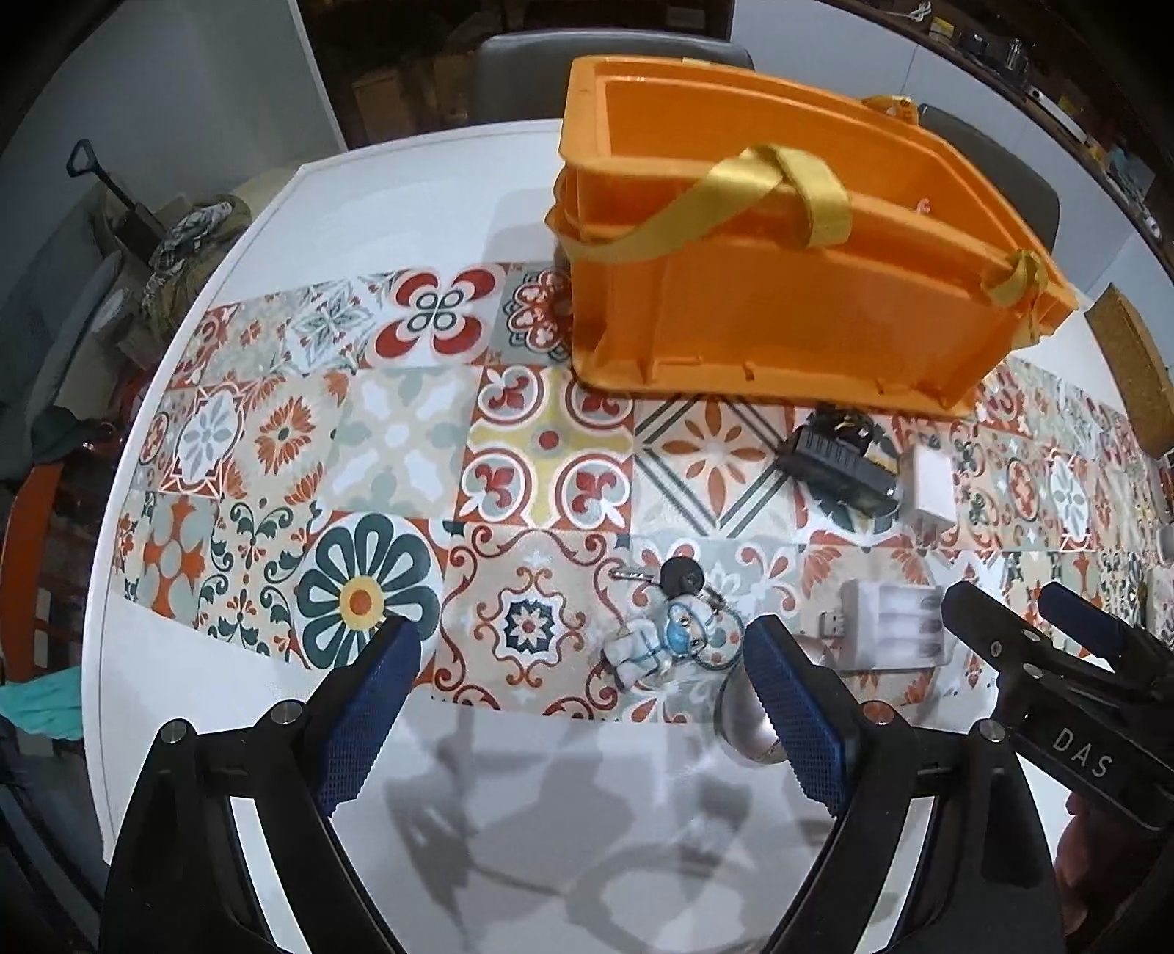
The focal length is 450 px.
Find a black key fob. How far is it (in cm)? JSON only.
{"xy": [681, 577], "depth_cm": 21.4}
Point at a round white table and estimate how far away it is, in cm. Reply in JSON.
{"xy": [232, 687], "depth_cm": 19.8}
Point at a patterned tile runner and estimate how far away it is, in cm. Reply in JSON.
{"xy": [397, 441], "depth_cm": 25.1}
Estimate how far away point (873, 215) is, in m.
0.117
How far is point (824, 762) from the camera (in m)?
0.065
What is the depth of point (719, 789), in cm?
18.1
